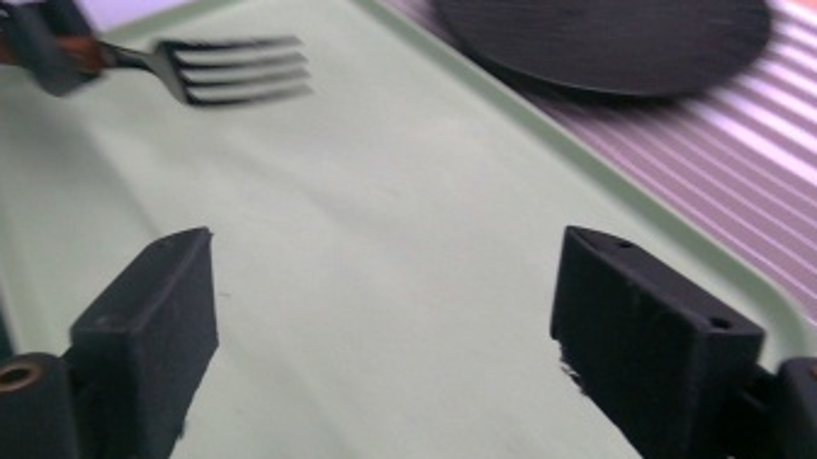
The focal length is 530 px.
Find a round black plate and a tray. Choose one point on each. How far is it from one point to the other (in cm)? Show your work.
Round black plate: pixel (609, 18), depth ≈ 32.9 cm
Tray: pixel (385, 193), depth ≈ 26.4 cm
Gap across the image ≈ 18.6 cm
Depth gap = 32.9 − 26.4 = 6.5 cm
Straight-line distance = √(gap across the image² + depth gap²) = √(18.6² + 6.5²) = 19.7 cm
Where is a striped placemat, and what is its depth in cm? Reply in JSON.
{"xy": [740, 154], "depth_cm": 27.2}
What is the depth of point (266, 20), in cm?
36.0
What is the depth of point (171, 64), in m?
0.234
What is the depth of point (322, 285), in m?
0.234
